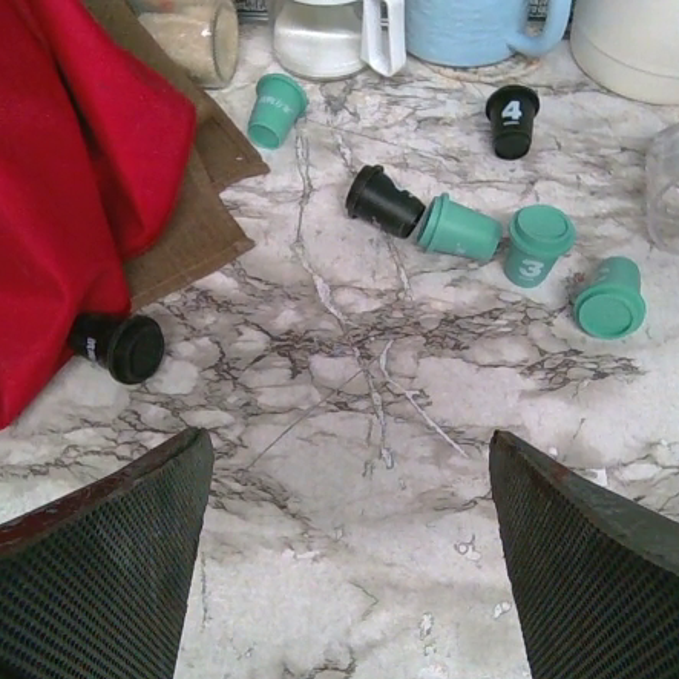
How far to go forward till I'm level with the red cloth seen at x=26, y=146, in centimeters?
17.3 centimeters.
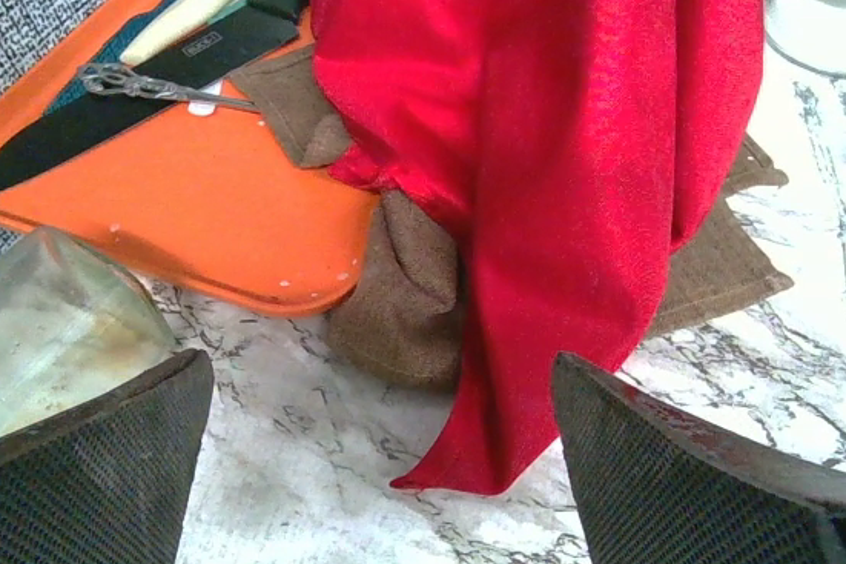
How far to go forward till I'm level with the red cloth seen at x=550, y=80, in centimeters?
8.8 centimeters.
